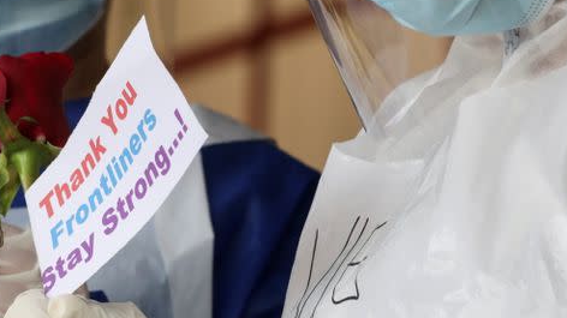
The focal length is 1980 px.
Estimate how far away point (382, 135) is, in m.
0.989
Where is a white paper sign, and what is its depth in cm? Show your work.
Pixel: (112, 167)
Endpoints: (47, 294), (162, 64)
Apparent size = √((162 - 47)² + (294 - 64)²) = 257 px
Physical size ≈ 11.0 cm
Depth = focal length · physical size / apparent size = 1980 · 11.0 / 257 = 84.7 cm
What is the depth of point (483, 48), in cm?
96.9
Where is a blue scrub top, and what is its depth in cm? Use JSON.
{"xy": [233, 201], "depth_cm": 116.0}
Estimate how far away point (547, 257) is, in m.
0.816
